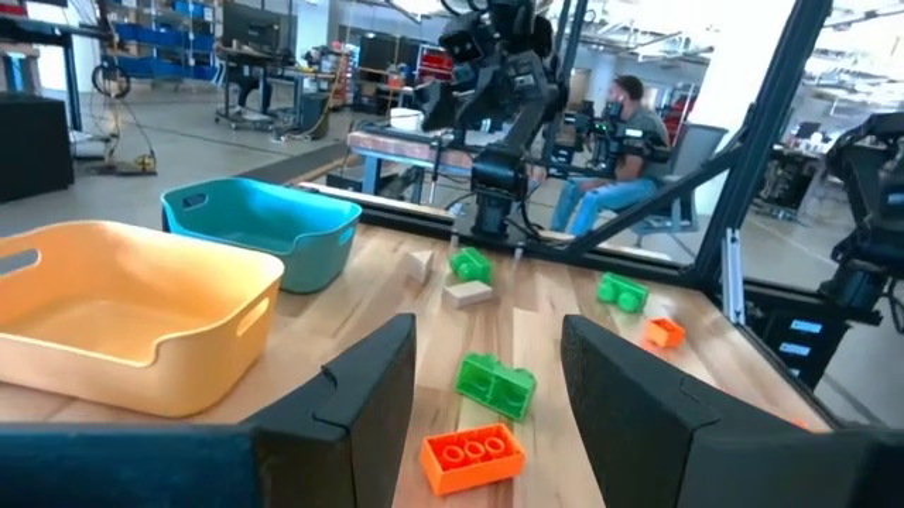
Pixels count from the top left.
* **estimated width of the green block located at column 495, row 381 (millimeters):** 39
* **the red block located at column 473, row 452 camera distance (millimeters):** 315
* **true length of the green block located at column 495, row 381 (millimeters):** 65
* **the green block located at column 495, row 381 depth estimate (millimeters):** 382
